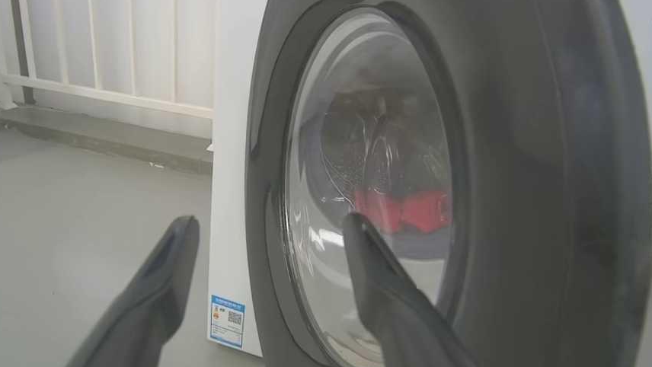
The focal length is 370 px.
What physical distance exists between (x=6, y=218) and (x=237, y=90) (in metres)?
0.950

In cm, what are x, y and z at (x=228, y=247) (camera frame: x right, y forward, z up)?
(-16.0, 60.6, -10.6)

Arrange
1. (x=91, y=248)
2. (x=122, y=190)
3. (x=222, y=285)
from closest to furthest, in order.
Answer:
(x=222, y=285), (x=91, y=248), (x=122, y=190)

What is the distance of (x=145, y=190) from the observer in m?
1.197

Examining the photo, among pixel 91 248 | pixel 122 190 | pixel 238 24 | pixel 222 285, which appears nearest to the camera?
pixel 238 24

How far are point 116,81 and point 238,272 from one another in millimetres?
1033

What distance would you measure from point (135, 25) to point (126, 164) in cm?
52.3

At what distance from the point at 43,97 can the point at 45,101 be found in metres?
0.018

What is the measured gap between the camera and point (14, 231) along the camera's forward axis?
903mm

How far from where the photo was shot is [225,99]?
0.508 m

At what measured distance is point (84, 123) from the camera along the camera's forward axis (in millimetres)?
1410

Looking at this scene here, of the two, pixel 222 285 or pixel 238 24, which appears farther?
pixel 222 285

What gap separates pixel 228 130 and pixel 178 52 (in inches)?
32.89

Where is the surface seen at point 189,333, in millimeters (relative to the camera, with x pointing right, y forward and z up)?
(-274, 733, -305)

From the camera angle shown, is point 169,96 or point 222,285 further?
point 169,96

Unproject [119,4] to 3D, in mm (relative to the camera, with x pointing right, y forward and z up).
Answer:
(-685, 1124, 598)

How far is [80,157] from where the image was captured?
53.27 inches

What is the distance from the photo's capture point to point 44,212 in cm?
101.0

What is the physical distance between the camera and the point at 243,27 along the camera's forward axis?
0.463 meters

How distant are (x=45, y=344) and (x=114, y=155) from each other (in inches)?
35.94

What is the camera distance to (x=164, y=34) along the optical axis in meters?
1.164

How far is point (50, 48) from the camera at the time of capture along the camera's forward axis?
3.987ft
